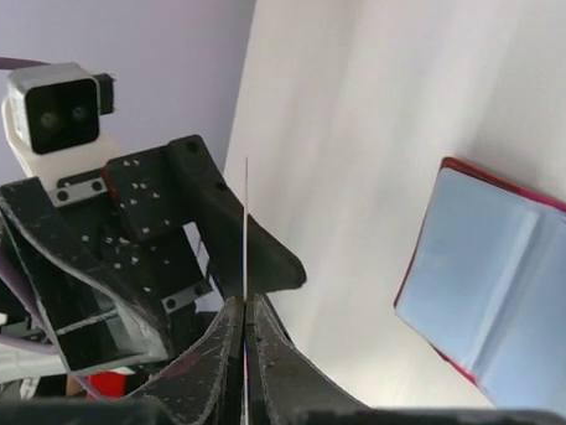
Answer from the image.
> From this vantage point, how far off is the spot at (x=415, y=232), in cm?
31.9 cm
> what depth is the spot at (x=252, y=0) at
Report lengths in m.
0.717 m
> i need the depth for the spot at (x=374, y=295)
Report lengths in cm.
35.5 cm
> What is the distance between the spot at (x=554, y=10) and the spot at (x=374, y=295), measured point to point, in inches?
8.0 in
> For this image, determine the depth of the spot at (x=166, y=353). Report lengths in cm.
19.0 cm
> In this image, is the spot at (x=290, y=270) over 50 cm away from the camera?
nope
